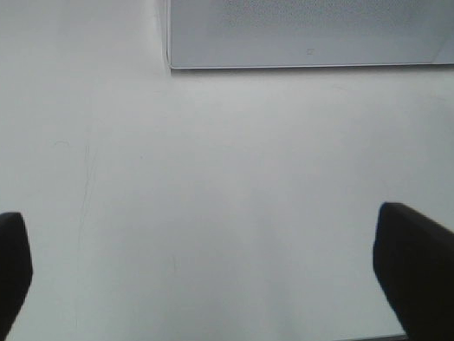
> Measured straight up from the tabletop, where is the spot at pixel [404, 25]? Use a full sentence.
Relative to the tabletop, the height of the spot at pixel [404, 25] is 7.6 cm.
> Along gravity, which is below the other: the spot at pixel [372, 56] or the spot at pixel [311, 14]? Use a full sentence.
Of the spot at pixel [372, 56] and the spot at pixel [311, 14], the spot at pixel [372, 56] is lower.
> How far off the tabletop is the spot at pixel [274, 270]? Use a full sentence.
Relative to the tabletop, the height of the spot at pixel [274, 270] is 0.0 cm.
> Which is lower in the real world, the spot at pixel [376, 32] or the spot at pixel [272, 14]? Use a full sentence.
Of the spot at pixel [376, 32] and the spot at pixel [272, 14], the spot at pixel [376, 32] is lower.
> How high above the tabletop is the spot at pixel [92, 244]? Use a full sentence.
The spot at pixel [92, 244] is 0.0 cm above the tabletop.
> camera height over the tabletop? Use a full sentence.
The lens's height over the tabletop is 37.4 cm.
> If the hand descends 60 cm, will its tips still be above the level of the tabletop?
nope
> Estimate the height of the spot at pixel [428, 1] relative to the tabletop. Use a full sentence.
The spot at pixel [428, 1] is 10.9 cm above the tabletop.
